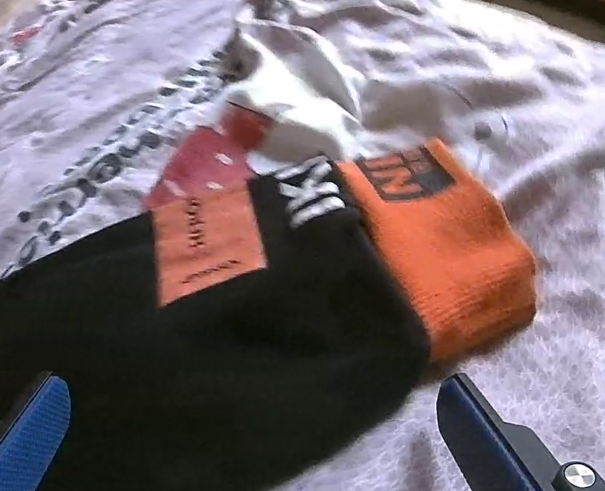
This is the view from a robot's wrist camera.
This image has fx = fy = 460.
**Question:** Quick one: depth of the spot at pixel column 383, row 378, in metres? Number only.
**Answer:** 0.122

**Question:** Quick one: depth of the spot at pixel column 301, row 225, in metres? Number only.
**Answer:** 0.160

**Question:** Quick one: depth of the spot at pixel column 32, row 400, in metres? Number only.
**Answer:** 0.088

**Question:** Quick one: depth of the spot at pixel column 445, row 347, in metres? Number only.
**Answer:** 0.126

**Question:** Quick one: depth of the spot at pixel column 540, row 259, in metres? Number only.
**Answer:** 0.149

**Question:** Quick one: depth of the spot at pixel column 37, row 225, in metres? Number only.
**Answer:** 0.206

